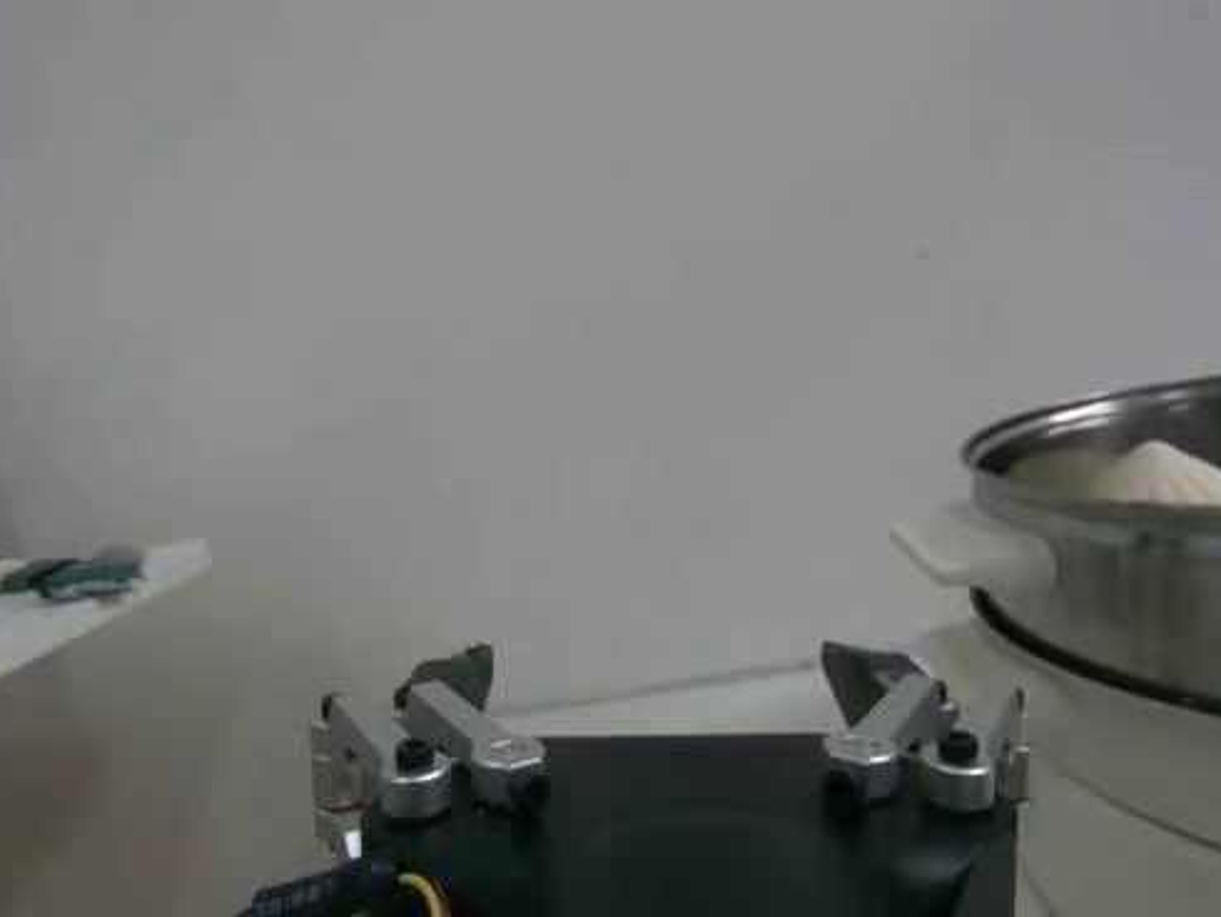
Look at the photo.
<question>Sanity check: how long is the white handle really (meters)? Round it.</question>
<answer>I'd say 0.07 m.</answer>
